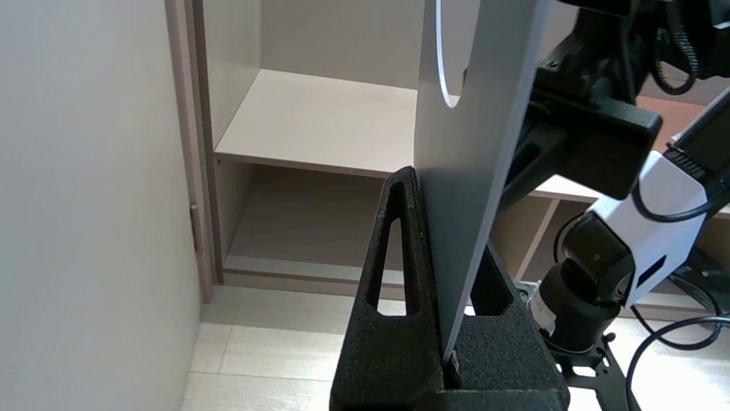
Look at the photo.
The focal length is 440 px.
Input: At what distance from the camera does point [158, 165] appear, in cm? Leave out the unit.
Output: 67.8
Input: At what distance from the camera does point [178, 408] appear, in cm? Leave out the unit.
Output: 85.4
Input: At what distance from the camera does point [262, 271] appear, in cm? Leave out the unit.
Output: 111.0
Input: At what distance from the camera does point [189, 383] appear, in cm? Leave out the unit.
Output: 92.6
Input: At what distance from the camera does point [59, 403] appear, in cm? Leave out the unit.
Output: 41.0
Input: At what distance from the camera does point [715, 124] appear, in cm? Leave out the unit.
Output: 36.0
